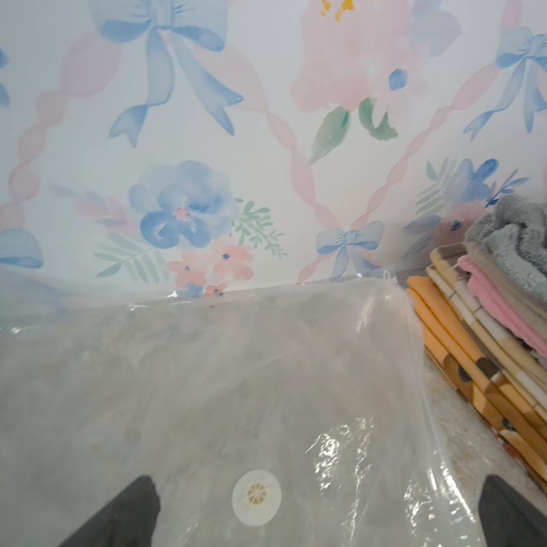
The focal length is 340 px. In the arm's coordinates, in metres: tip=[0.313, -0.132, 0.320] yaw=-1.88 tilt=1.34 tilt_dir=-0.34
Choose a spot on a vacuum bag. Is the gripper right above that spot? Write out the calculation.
Vacuum bag: at (159, 382)
Going straight down, the gripper lands: below the image
Error right in the image ≈ -0.183 m
Error up in the image ≈ 0.242 m
Image right, in the arm's axes = (cos(yaw), sin(yaw)) = (cos(-1.88), sin(-1.88)) = (-0.304, -0.953)
Image up, in the arm's axes = (-sin(yaw), cos(yaw)) = (0.953, -0.304)
Move = error right × image right + error up × image up = -0.183 × (-0.304, -0.953) + 0.242 × (0.953, -0.304) = (0.286, 0.101) m
Target = tip + move = (0.313, -0.132) + (0.286, 0.101) = (0.599, -0.031) m
Length of the move = √(0.286² + 0.101²) = 0.303 m
Lined up (within 0.02 m)? 0.303 ≥ 0.02, so no
